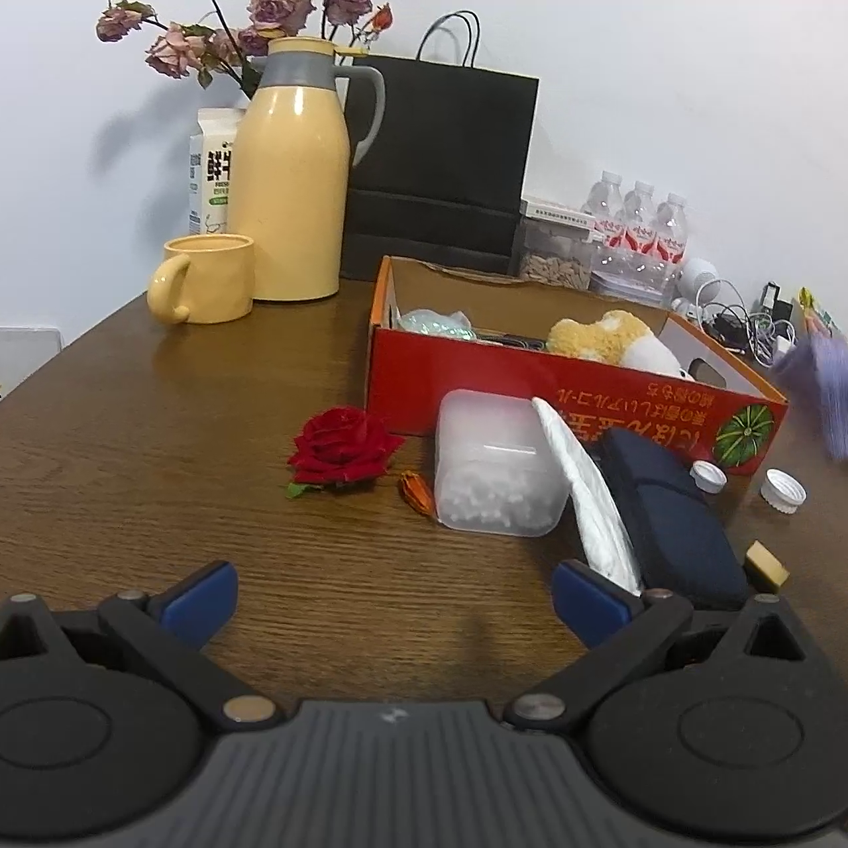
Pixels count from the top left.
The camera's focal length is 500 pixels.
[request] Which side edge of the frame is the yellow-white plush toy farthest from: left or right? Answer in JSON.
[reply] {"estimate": "left"}
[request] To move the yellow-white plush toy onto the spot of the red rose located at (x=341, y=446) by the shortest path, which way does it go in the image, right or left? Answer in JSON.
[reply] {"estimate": "left"}
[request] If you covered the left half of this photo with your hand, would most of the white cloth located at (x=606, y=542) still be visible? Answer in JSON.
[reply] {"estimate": "yes"}
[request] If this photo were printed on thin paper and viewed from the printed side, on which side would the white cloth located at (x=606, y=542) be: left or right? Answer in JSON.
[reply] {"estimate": "right"}
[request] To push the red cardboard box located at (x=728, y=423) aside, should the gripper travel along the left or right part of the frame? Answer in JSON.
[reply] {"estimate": "right"}
